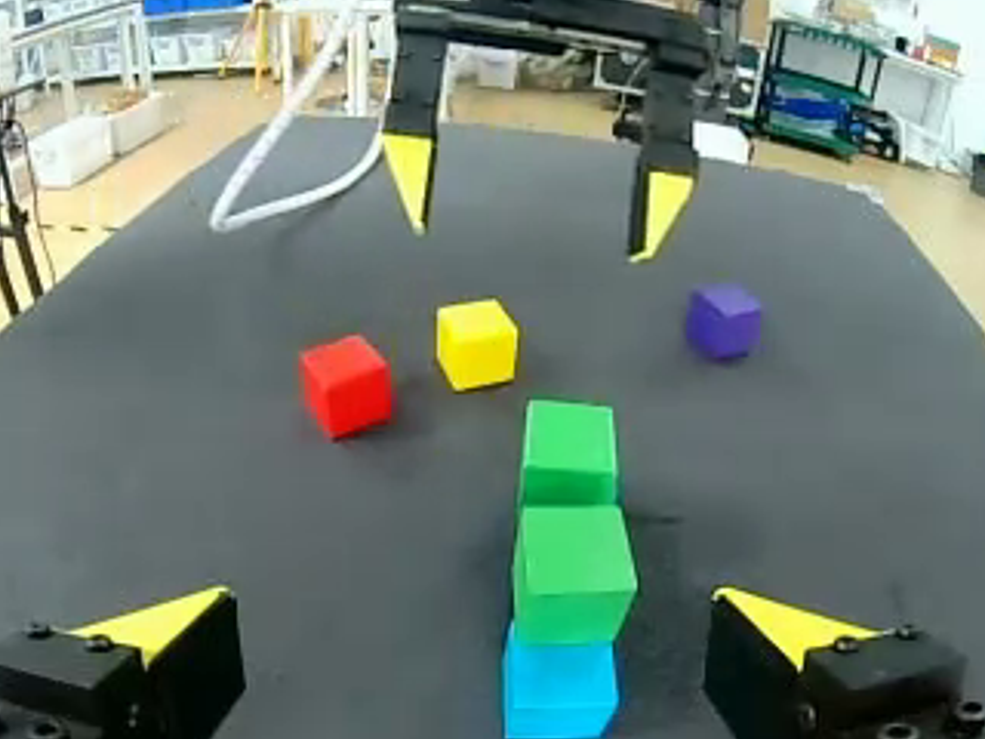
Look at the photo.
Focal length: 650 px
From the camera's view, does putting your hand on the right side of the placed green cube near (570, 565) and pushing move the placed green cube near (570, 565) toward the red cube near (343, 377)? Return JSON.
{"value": "yes"}
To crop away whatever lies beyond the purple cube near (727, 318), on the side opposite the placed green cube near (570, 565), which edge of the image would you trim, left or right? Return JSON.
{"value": "right"}
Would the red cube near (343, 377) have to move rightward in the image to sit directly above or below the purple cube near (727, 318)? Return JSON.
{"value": "yes"}
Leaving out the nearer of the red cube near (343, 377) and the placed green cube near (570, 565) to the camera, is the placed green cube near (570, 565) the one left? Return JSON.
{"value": "no"}
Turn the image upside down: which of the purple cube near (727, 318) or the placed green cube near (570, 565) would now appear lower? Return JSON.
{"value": "the purple cube"}
